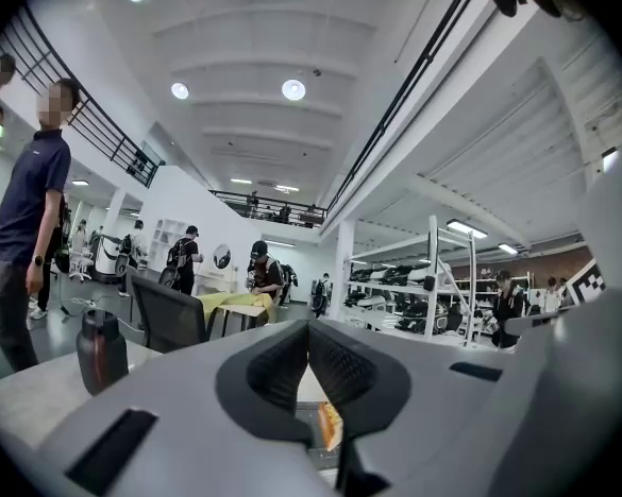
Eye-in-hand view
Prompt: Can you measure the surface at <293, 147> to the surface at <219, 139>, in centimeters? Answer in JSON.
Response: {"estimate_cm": 318.6}

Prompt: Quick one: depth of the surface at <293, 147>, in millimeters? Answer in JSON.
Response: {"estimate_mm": 5575}

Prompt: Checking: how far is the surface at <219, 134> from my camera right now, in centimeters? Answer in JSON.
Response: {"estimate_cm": 502.0}

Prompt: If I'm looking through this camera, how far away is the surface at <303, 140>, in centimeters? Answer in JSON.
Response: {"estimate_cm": 525.8}

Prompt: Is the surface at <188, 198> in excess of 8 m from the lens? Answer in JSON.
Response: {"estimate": false}

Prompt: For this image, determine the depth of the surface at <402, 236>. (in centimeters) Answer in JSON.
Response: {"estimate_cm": 393.7}

